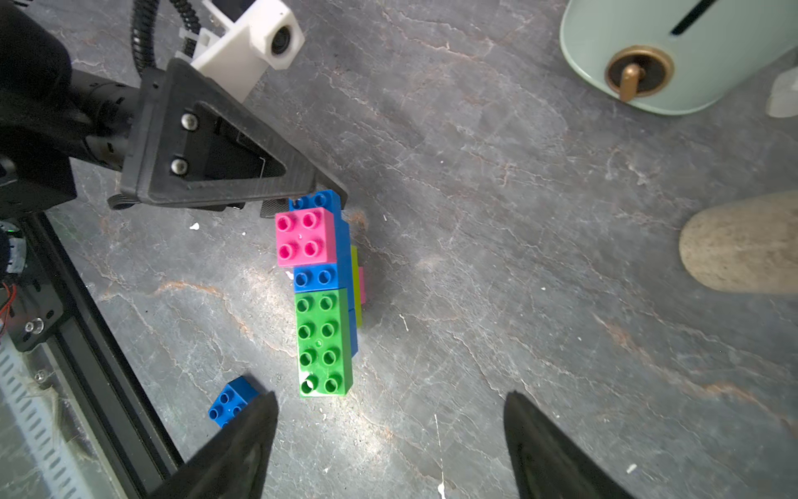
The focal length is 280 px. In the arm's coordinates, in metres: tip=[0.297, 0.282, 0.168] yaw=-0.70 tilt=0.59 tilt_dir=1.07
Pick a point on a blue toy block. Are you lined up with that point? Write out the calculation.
Blue toy block: at (237, 396)
Where the gripper would land: (416, 331)
Gap right in the picture: about -0.158 m
Gap up in the picture: about -0.053 m
Picture right, in the arm's axes = (cos(yaw), sin(yaw)) = (cos(-0.70), sin(-0.70)) = (0.765, -0.644)
Picture up, in the arm's axes = (-sin(yaw), cos(yaw)) = (0.644, 0.765)
Move = gap right * picture right + gap up * picture up = -0.158 * (0.765, -0.644) + (-0.053) * (0.644, 0.765) = (-0.155, 0.061) m
Goal = tip + move = (0.297, 0.282) + (-0.155, 0.061) = (0.142, 0.343) m
Length of the move = sqrt((-0.155)^2 + 0.061^2) = 0.167 m
Lined up (within 0.02 m)? 0.167 >= 0.02, so no
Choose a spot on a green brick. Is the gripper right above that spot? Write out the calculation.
Green brick: at (322, 307)
Where the gripper would land: (416, 331)
Gap right in the picture: about -0.057 m
Gap up in the picture: about 0.025 m
Picture right, in the arm's axes = (cos(yaw), sin(yaw)) = (cos(-0.70), sin(-0.70)) = (0.765, -0.644)
Picture up, in the arm's axes = (-sin(yaw), cos(yaw)) = (0.644, 0.765)
Move = gap right * picture right + gap up * picture up = -0.057 * (0.765, -0.644) + 0.025 * (0.644, 0.765) = (-0.028, 0.056) m
Goal = tip + move = (0.297, 0.282) + (-0.028, 0.056) = (0.269, 0.338) m
Length of the move = sqrt((-0.028)^2 + 0.056^2) = 0.063 m
Lined up (within 0.02 m)? 0.063 >= 0.02, so no
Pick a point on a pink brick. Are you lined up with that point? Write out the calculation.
Pink brick: at (306, 227)
Where the gripper would land: (416, 331)
Gap right in the picture: about -0.060 m
Gap up in the picture: about 0.070 m
Picture right, in the arm's axes = (cos(yaw), sin(yaw)) = (cos(-0.70), sin(-0.70)) = (0.765, -0.644)
Picture up, in the arm's axes = (-sin(yaw), cos(yaw)) = (0.644, 0.765)
Move = gap right * picture right + gap up * picture up = -0.060 * (0.765, -0.644) + 0.070 * (0.644, 0.765) = (-0.001, 0.092) m
Goal = tip + move = (0.297, 0.282) + (-0.001, 0.092) = (0.296, 0.374) m
Length of the move = sqrt((-0.001)^2 + 0.092^2) = 0.092 m
Lined up (within 0.02 m)? 0.092 >= 0.02, so no
